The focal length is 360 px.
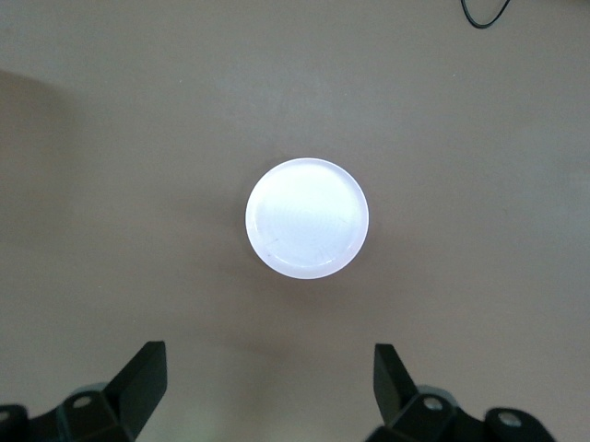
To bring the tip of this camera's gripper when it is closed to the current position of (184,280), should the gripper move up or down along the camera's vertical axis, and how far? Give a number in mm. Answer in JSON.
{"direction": "down", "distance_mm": 34}

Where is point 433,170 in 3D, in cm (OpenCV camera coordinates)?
(20.9, -7.9, 54.5)

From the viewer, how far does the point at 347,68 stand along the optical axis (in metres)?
0.519

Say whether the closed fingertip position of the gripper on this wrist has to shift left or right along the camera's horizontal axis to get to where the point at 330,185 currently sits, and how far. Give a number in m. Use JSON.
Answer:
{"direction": "right", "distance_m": 0.061}

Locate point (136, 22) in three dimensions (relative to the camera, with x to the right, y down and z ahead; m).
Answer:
(-0.230, -0.288, 0.507)

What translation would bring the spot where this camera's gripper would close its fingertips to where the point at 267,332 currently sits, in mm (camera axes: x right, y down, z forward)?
(-38, 124, 428)

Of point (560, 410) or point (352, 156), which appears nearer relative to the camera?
point (352, 156)

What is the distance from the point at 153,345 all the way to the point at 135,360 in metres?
0.012

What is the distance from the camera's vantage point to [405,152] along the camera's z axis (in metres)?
0.541

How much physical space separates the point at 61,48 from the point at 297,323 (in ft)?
1.797

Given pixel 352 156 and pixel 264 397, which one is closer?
pixel 352 156

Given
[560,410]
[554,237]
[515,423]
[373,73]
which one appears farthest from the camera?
[560,410]

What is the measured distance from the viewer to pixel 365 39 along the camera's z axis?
512 millimetres

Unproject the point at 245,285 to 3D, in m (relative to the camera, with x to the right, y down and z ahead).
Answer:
(-0.084, 0.103, 0.578)

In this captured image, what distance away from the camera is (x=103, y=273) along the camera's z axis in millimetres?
573

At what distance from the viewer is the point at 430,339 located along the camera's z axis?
594mm

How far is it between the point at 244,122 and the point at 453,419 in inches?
19.48

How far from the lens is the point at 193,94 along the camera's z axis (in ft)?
1.722

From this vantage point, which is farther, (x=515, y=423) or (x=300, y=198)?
(x=300, y=198)

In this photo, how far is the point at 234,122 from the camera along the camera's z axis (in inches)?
20.96

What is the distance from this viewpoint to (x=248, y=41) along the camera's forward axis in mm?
512

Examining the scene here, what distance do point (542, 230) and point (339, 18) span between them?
0.452 m

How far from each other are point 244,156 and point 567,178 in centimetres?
49.9

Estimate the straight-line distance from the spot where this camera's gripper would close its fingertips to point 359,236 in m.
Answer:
0.402

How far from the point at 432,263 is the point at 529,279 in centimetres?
16.3

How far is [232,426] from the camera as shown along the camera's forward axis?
623mm

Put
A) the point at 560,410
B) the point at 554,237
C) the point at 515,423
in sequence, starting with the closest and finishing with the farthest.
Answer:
the point at 515,423
the point at 554,237
the point at 560,410
